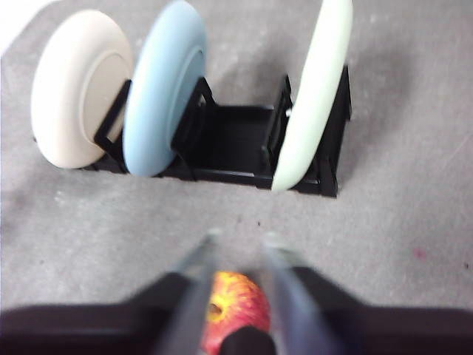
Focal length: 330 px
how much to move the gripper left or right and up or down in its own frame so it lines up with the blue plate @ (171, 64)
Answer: Aligning the claw with the blue plate @ (171, 64) in the tool frame takes 6.3 cm left and 5.7 cm up.
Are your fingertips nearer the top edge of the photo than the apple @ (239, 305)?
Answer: Yes.
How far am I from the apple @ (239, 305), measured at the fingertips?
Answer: The apple @ (239, 305) is located 15.9 cm from the end effector's fingertips.
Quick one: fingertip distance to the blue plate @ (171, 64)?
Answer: Right now, the blue plate @ (171, 64) is 22.2 cm from the gripper tips.
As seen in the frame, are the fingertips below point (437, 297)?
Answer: No.
